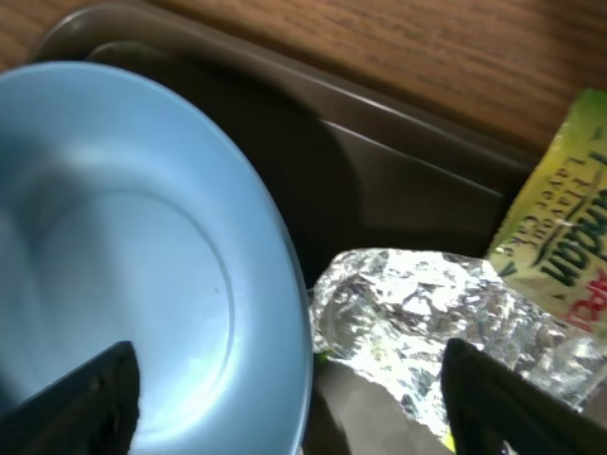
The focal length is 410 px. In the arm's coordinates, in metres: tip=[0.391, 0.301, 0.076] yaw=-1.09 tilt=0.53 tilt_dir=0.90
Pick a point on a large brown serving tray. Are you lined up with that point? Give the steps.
Large brown serving tray: at (383, 177)
Where the gripper would land: (309, 340)
Offset right in the picture ≈ 0.024 m
Offset up in the picture ≈ 0.060 m
Picture right, in the arm's axes = (cos(yaw), sin(yaw)) = (cos(-1.09), sin(-1.09)) = (0.462, -0.887)
Picture up, in the arm's axes = (-sin(yaw), cos(yaw)) = (0.887, 0.462)
Move = offset right × picture right + offset up × picture up = 0.024 × (0.462, -0.887) + 0.060 × (0.887, 0.462) = (0.064, 0.006) m
Goal = tip + move = (0.391, 0.301) + (0.064, 0.006) = (0.455, 0.307) m
Length of the move = √(0.064² + 0.006²) = 0.064 m
Lined up (within 0.02 m)? 0.064 ≥ 0.02, so no
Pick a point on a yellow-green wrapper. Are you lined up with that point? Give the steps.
Yellow-green wrapper: at (589, 252)
Where the gripper would land: (309, 340)
Offset right in the picture ≈ 0.087 m
Offset up in the picture ≈ 0.029 m
Picture right, in the arm's axes = (cos(yaw), sin(yaw)) = (cos(-1.09), sin(-1.09)) = (0.462, -0.887)
Picture up, in the arm's axes = (-sin(yaw), cos(yaw)) = (0.887, 0.462)
Move = offset right × picture right + offset up × picture up = 0.087 × (0.462, -0.887) + 0.029 × (0.887, 0.462) = (0.066, -0.064) m
Goal = tip + move = (0.391, 0.301) + (0.066, -0.064) = (0.457, 0.237) m
Length of the move = √(0.066² + (-0.064)²) = 0.092 m
Lined up (within 0.02 m)? 0.092 ≥ 0.02, so no
